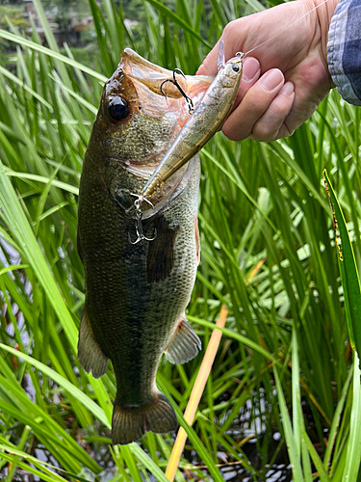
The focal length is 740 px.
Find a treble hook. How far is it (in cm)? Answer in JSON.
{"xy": [139, 221], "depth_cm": 51.5}
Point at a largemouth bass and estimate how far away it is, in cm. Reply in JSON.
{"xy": [127, 260], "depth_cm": 56.5}
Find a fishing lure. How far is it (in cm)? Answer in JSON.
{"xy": [200, 121], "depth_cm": 47.0}
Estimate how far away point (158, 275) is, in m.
0.55
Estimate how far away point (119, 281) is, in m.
0.57
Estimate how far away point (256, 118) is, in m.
0.58
